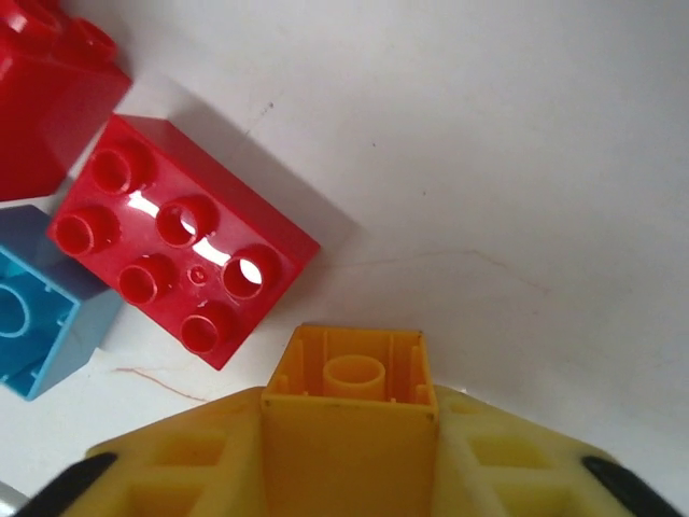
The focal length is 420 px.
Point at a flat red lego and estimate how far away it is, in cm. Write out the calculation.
Pixel: (178, 242)
Endpoints: (88, 164), (268, 310)
Span in pixels = sqrt((268 - 88)^2 + (310 - 164)^2) = 232 px
True span: about 4.5 cm
Distance = focal length * true span / span in pixels = 420 * 4.5 / 232 = 8.1 cm
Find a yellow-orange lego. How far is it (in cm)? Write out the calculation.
Pixel: (350, 388)
Endpoints: (263, 421), (436, 421)
Span in pixels = 436 - 263 = 173 px
True span: about 3.1 cm
Distance = focal length * true span / span in pixels = 420 * 3.1 / 173 = 7.5 cm
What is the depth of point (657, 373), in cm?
9.7
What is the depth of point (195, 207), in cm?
8.2
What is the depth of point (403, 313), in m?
0.10
